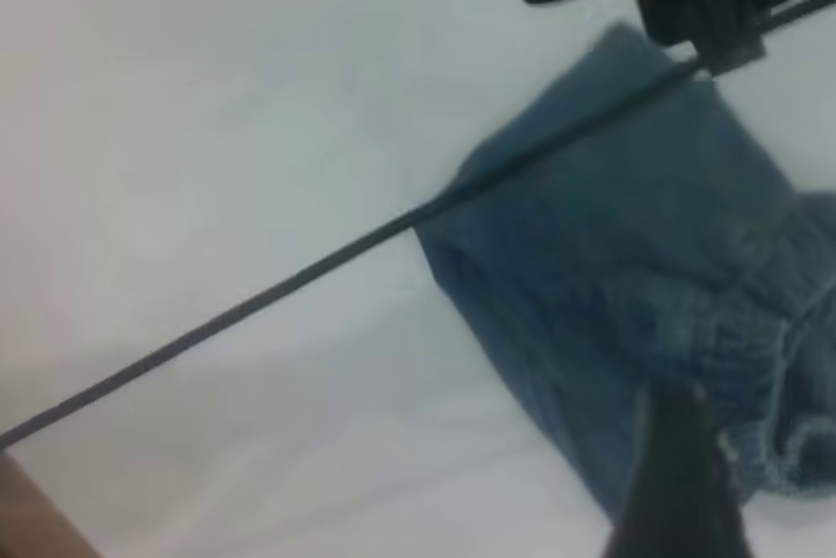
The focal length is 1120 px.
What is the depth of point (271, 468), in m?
0.645
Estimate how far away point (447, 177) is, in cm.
72.9
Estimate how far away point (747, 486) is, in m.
0.596
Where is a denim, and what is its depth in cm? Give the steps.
Pixel: (655, 253)
Edges: (604, 133), (802, 496)
Size in the image = √((802 − 604)² + (496 − 133)²) = 413 px
Real size ≈ 23.1 cm
Distance = focal length × real size / size in the image = 1120 × 23.1 / 413 = 62.6 cm
